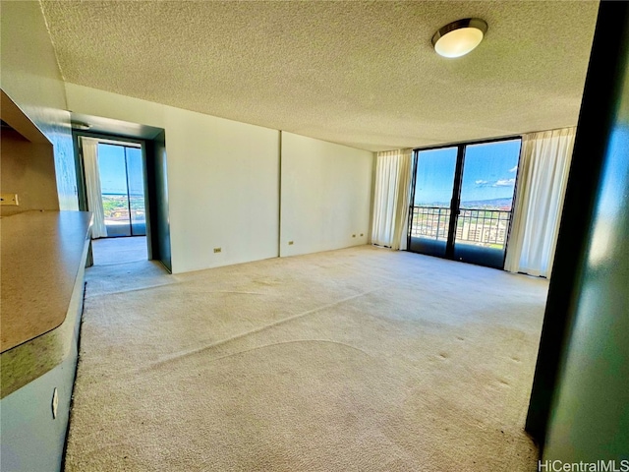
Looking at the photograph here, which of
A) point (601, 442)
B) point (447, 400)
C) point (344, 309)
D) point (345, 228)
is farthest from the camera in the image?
point (345, 228)

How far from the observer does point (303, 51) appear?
6.80 feet

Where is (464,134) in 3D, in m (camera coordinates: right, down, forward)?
(2.51, -1.70, 4.34)

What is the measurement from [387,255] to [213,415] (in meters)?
4.62

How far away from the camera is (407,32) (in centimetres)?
180

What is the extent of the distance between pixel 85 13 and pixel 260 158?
9.17ft

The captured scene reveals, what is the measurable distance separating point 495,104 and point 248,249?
4.00 metres

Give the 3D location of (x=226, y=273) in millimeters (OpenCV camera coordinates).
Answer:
(-1305, 561, 3852)

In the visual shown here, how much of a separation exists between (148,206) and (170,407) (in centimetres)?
373

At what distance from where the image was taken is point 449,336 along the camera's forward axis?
7.45ft

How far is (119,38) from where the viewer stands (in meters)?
2.00

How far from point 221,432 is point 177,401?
370 millimetres

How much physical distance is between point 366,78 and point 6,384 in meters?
2.88

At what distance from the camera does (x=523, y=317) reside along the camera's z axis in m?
2.71

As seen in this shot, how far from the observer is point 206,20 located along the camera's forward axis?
1755 millimetres

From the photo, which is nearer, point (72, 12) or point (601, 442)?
point (601, 442)

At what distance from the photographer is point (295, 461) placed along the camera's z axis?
1.18 meters

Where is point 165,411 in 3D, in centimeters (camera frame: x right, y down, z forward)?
(-82, 96, 143)

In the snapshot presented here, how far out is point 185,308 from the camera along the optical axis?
8.80 feet

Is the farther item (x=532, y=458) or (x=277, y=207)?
(x=277, y=207)

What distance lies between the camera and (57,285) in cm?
56

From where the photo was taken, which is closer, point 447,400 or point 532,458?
point 532,458

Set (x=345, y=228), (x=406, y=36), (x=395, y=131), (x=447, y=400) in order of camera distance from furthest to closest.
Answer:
(x=345, y=228), (x=395, y=131), (x=406, y=36), (x=447, y=400)
